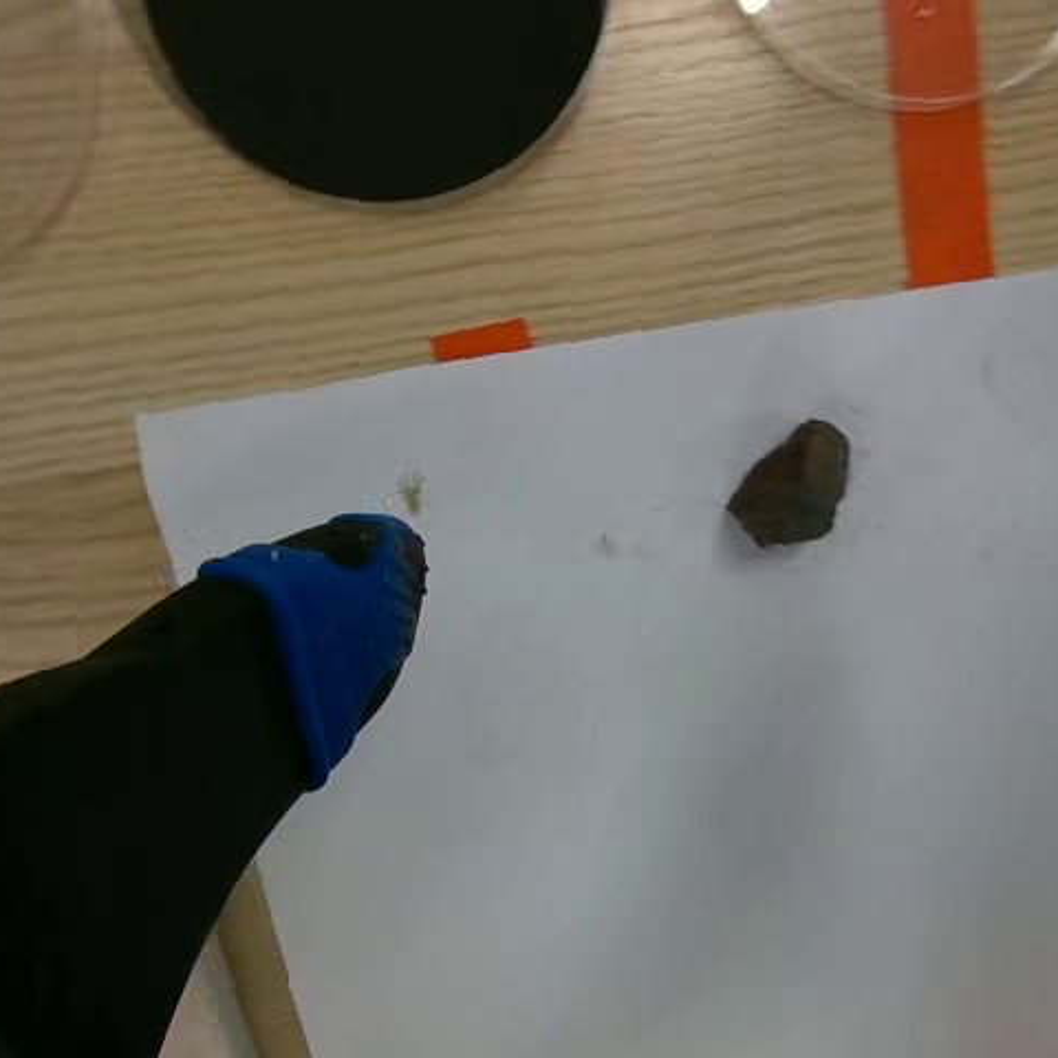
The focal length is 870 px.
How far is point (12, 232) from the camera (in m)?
0.165
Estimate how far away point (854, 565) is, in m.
0.203
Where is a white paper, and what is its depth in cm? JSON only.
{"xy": [708, 838], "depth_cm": 21.3}
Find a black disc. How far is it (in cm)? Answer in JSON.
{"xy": [378, 67], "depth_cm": 16.5}
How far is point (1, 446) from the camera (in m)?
0.172
